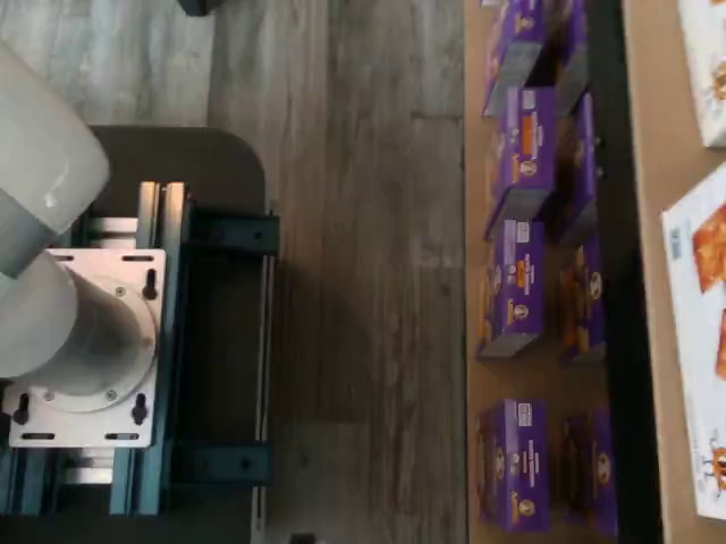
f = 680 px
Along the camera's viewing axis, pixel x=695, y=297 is 30 cm out.
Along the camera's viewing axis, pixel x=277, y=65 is 118 cm out.
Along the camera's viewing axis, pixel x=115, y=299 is 62 cm out.
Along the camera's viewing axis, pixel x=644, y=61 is 36 cm out.
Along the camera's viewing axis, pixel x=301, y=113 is 116 cm out.
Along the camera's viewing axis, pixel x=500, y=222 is 95 cm out.
